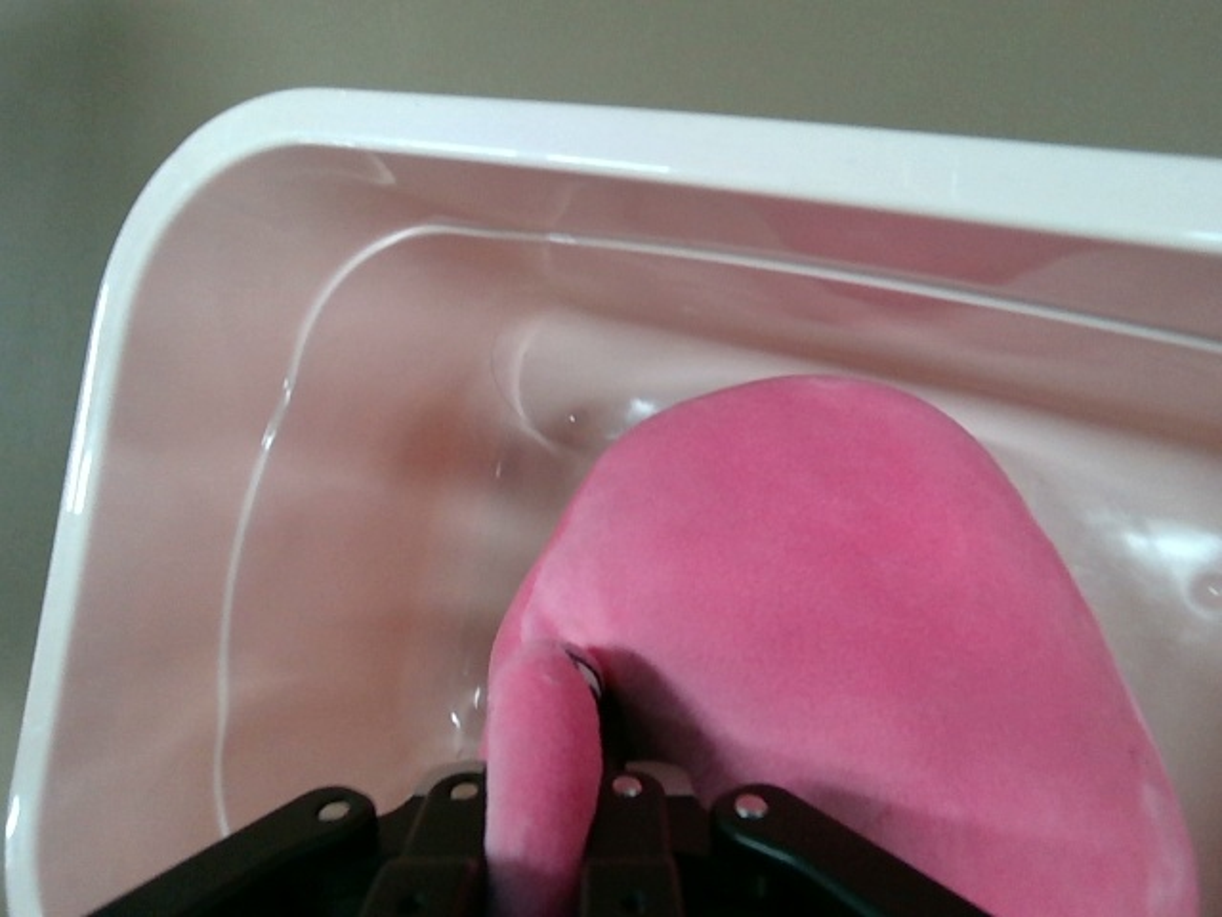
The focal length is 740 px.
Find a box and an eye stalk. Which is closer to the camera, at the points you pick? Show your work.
Box: at (382, 144), depth: about 13.4 cm
Eye stalk: at (535, 765), depth: about 10.4 cm
Comparison: 10.4 < 13.4
Closer: eye stalk
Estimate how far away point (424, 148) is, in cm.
13.1
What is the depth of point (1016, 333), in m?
0.15
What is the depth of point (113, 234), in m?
0.37
